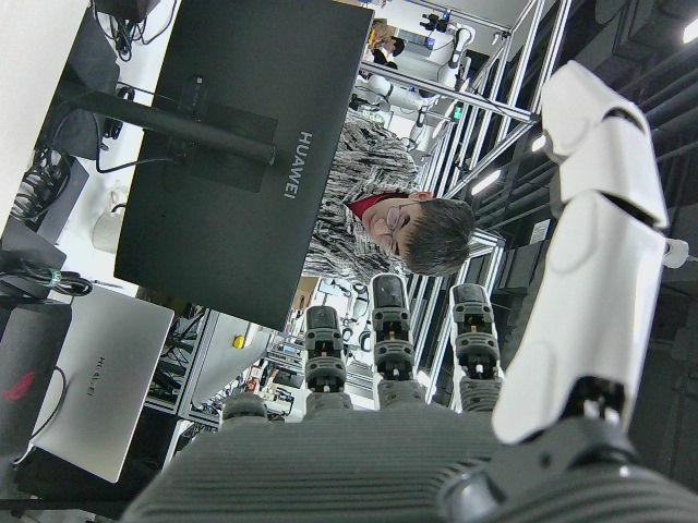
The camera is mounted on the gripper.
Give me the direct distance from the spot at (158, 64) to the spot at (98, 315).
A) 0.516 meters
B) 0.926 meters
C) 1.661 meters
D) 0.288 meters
A)
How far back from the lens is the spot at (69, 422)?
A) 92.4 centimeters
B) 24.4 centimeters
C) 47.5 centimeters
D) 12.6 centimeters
A)
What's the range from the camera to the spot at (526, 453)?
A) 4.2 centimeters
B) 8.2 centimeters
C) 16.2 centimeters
B)
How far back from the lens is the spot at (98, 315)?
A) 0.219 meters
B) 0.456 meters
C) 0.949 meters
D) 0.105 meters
C)
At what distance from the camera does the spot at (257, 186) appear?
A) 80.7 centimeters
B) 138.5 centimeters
A)
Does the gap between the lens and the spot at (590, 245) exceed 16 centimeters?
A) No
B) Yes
A)
